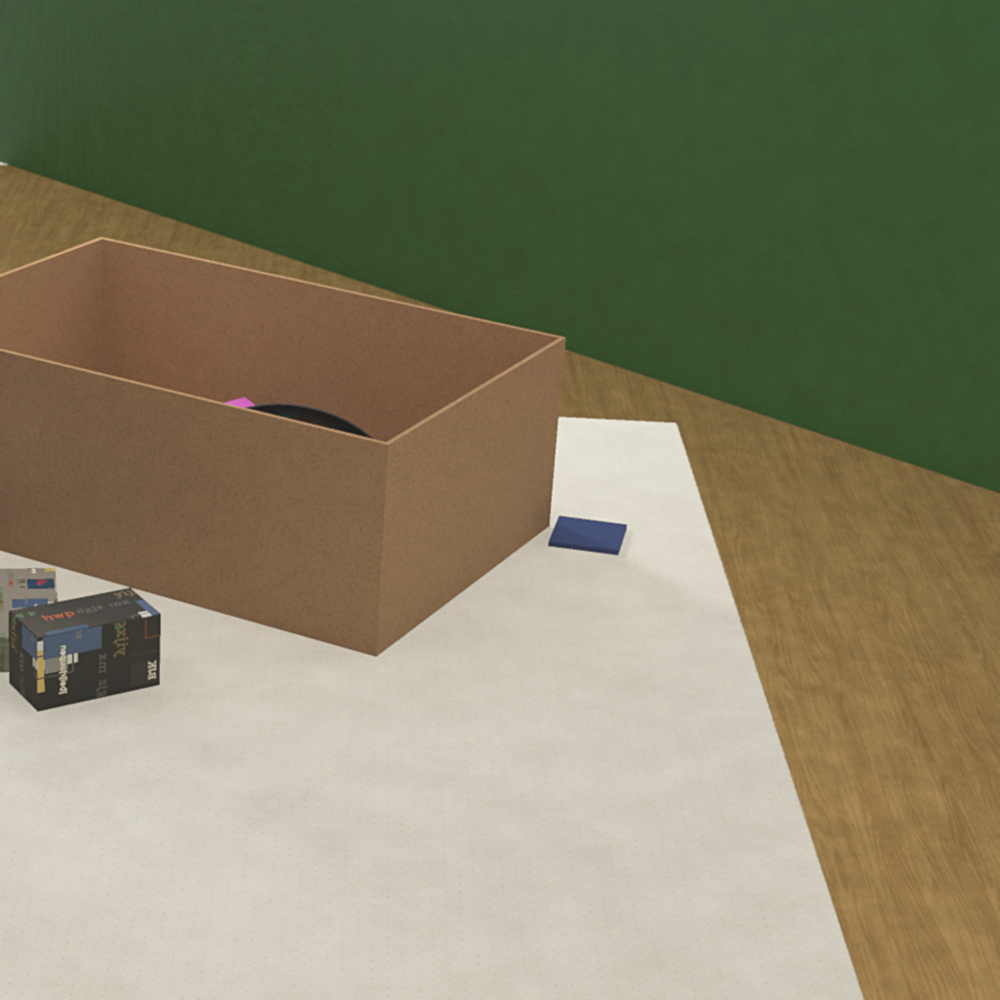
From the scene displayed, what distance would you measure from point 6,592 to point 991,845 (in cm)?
191.9

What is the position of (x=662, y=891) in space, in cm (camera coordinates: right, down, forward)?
(13.2, 31.9, 193.5)

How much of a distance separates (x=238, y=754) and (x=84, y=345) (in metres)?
0.847

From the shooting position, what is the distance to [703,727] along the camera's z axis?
7.254 ft

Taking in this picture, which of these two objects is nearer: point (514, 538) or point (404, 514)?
point (404, 514)

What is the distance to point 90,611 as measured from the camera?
7.142 ft

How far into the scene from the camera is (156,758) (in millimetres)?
2082

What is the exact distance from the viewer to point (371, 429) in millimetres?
2697

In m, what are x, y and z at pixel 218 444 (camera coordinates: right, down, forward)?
(-0.273, -0.054, 2.305)

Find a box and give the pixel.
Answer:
[84, 648]

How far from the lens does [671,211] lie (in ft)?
18.054

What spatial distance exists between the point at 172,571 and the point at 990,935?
1590mm

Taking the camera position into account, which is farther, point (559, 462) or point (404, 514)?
point (559, 462)

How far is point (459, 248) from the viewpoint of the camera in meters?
5.965

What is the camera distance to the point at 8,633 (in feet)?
7.255

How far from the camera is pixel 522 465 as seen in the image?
99.51 inches

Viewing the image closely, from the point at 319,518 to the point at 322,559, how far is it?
0.042m

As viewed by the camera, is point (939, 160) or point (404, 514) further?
point (939, 160)
